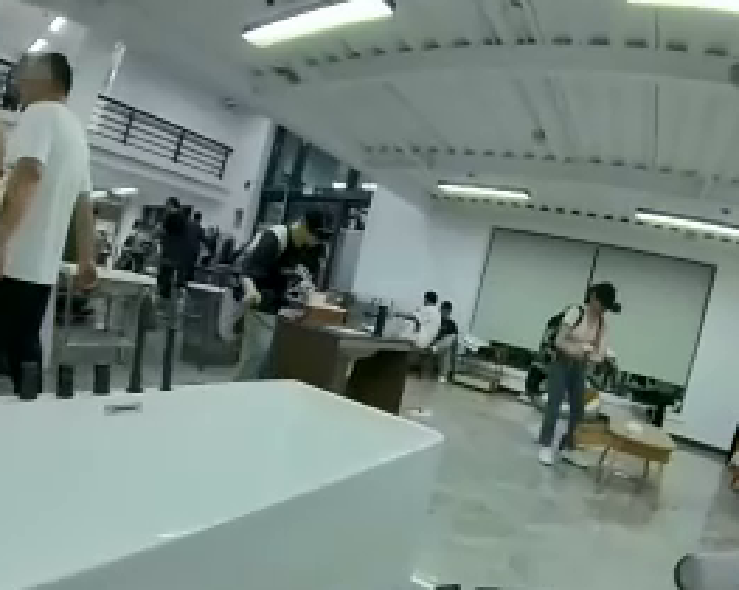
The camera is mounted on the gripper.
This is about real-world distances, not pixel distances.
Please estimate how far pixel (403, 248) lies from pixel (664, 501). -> 440.2 cm
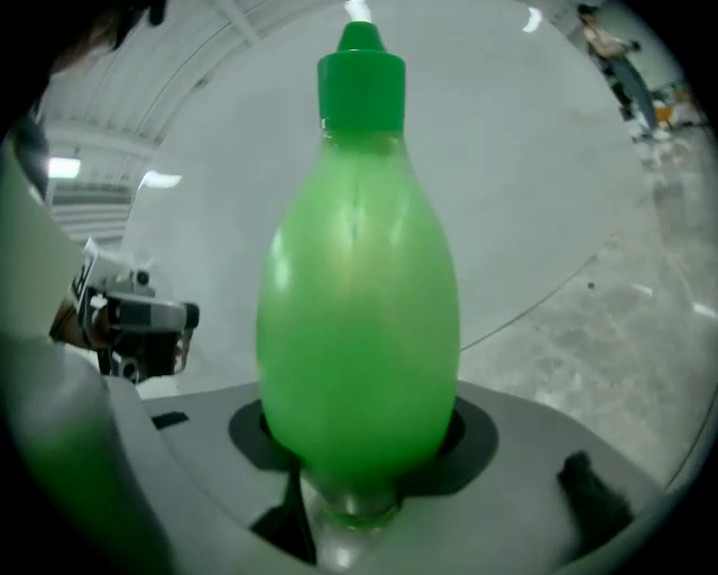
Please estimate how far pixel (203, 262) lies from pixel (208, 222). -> 8.9 cm
